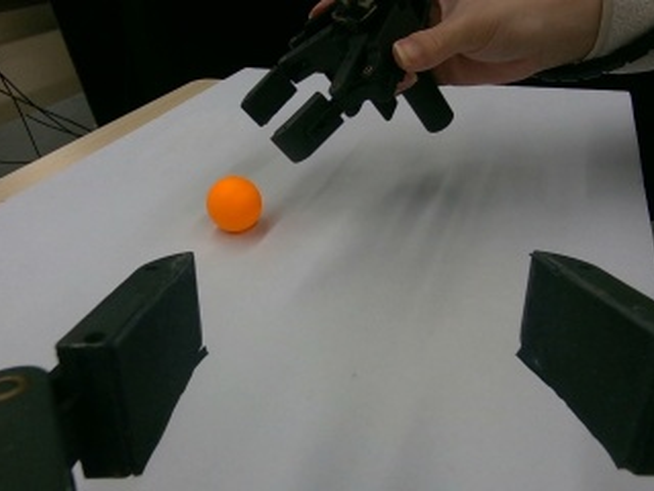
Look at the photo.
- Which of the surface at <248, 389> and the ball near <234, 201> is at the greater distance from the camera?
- My answer is the ball near <234, 201>.
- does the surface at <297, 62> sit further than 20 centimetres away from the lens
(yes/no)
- yes
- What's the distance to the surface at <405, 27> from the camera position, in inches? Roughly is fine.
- That's 10 inches.
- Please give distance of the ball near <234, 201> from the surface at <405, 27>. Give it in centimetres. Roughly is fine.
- Roughly 16 centimetres.
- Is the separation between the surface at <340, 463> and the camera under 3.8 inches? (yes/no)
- no
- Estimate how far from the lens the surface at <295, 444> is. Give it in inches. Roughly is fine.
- Estimated at 8 inches.
